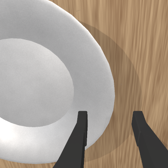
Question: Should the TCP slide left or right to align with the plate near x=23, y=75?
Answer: Left.

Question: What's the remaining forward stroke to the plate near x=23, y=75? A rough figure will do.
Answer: Approximately 0.03 metres.

